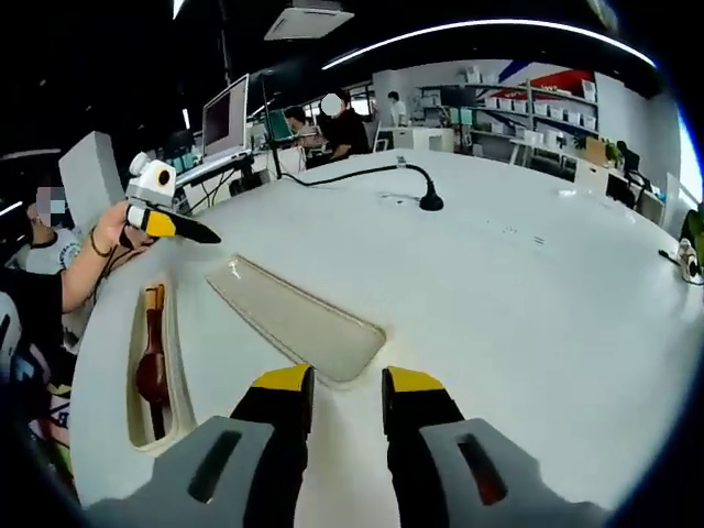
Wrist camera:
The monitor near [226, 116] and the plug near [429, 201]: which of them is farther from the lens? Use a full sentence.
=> Between the plug near [429, 201] and the monitor near [226, 116], the one that lies farther from the camera is the monitor.
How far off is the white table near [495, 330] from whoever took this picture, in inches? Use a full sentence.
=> Measured from the camera, the white table near [495, 330] is 5.4 in away.
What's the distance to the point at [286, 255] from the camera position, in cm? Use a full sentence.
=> In this image, the depth of the point at [286, 255] is roughly 26.7 cm.
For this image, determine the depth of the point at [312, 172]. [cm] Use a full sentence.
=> The point at [312, 172] lies at roughly 68.4 cm from the camera.
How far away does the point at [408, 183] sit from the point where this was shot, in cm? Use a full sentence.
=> Looking through the camera, the point at [408, 183] is about 45.1 cm away.
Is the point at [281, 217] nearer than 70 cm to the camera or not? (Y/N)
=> Y
